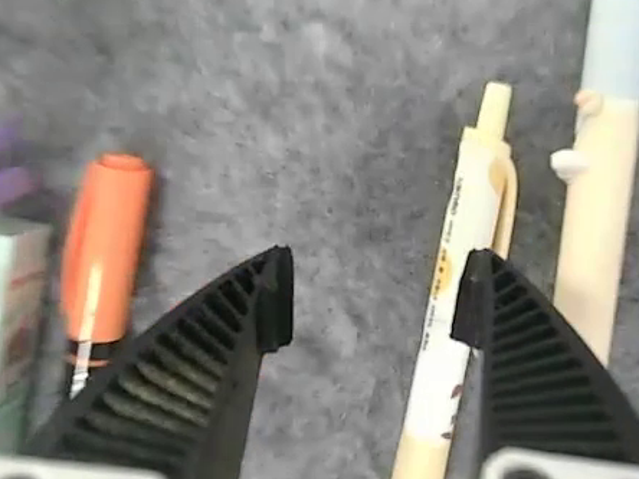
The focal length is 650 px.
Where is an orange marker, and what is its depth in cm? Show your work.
Position in the image: (108, 235)
Endpoints: (61, 268), (134, 282)
Size in pixels = sqrt((134 - 61)**2 + (282 - 268)**2) = 74 px
Real size ~ 1.7 cm
Depth = focal length * real size / size in pixels = 650 * 1.7 / 74 = 14.9 cm
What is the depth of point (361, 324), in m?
0.148
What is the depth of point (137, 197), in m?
0.142
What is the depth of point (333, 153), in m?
0.146
